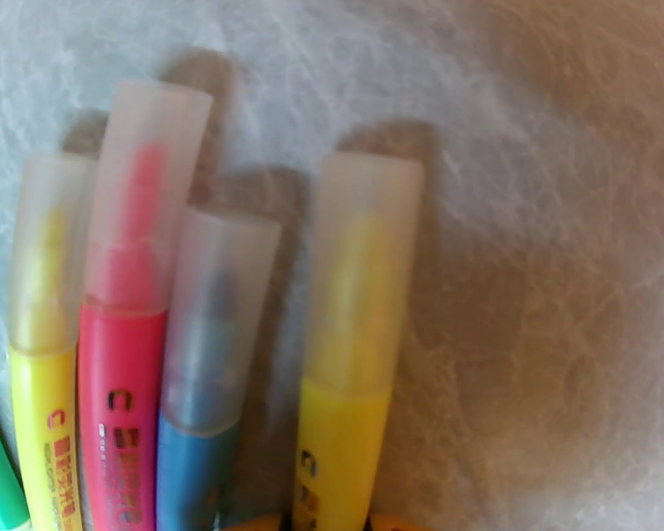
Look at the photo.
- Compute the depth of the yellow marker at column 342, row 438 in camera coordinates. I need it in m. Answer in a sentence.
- The yellow marker at column 342, row 438 has a depth from the camera of 0.066m.
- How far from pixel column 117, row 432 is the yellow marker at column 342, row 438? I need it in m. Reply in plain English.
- Straight-line distance, the yellow marker at column 342, row 438 to pixel column 117, row 432: 0.040m.
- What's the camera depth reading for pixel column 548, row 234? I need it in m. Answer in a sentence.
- In camera coordinates, pixel column 548, row 234 has a depth of 0.071m.
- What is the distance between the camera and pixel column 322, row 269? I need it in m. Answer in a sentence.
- As far as I can tell, pixel column 322, row 269 is 0.065m from the camera.
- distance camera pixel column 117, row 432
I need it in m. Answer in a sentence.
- In this image, the depth of pixel column 117, row 432 is roughly 0.064m.
